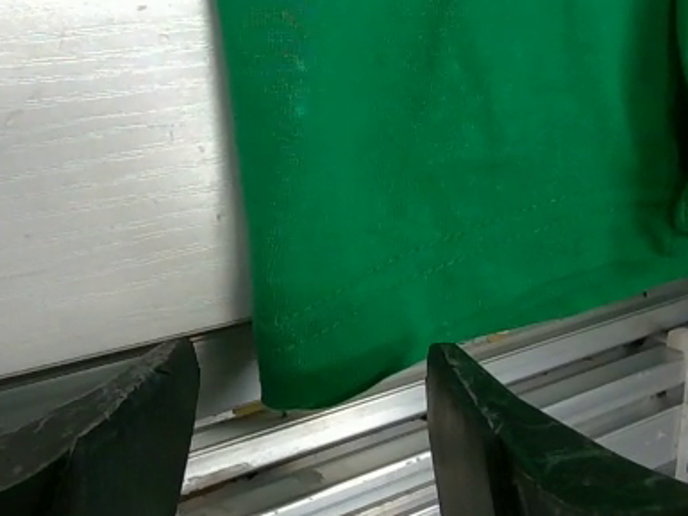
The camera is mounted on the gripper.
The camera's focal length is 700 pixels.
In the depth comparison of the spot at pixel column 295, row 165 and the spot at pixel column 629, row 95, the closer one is the spot at pixel column 295, row 165.
